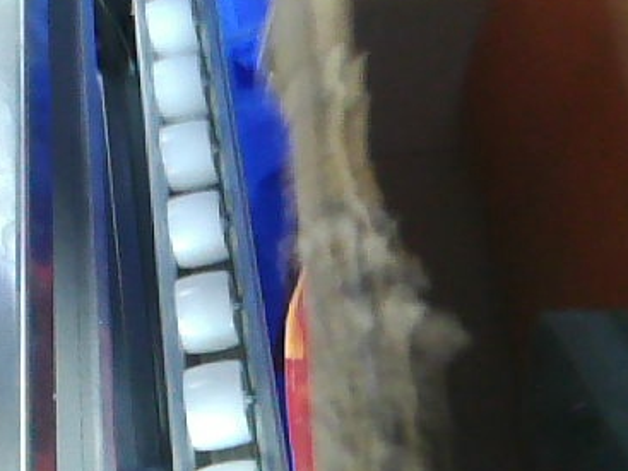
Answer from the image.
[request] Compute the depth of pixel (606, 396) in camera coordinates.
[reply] 0.091 meters
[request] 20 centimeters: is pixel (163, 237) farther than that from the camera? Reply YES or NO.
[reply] YES
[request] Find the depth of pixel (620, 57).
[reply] 0.142 meters
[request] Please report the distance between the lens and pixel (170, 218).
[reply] 0.351 meters
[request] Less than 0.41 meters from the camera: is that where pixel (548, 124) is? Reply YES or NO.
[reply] YES
